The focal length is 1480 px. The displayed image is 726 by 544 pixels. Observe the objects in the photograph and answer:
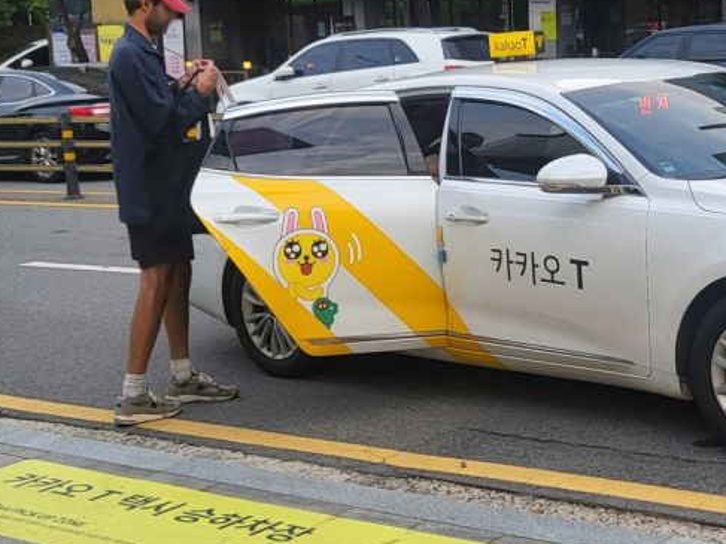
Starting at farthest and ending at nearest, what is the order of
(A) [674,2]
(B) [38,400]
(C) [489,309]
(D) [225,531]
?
(A) [674,2]
(B) [38,400]
(C) [489,309]
(D) [225,531]

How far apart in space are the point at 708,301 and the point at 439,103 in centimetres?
190

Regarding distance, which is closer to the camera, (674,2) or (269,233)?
(269,233)

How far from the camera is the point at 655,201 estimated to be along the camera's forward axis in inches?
237

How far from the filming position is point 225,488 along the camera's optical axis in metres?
6.09

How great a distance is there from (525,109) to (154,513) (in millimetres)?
2442

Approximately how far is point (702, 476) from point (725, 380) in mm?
388

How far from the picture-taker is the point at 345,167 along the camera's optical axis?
23.8 feet

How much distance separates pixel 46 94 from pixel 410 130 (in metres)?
14.1

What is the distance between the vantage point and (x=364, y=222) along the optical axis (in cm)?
693

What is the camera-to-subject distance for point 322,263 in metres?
7.01

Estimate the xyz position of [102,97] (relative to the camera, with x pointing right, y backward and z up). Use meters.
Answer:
(-3.51, -20.09, 2.35)

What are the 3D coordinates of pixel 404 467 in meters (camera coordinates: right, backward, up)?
(0.18, -6.24, -0.82)

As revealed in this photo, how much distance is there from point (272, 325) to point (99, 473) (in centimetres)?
164

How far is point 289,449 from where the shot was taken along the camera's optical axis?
6646 millimetres

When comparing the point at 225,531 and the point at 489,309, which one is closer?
the point at 225,531

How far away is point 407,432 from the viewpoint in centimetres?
679

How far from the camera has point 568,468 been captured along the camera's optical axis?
6067 millimetres

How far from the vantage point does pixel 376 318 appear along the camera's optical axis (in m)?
6.93

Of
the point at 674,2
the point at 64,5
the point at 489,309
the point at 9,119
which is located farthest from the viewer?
the point at 64,5

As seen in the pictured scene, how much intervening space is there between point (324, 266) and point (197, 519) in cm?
168

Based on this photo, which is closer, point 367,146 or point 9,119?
point 367,146

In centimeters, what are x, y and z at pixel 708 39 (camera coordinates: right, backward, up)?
(430, -1818, 289)
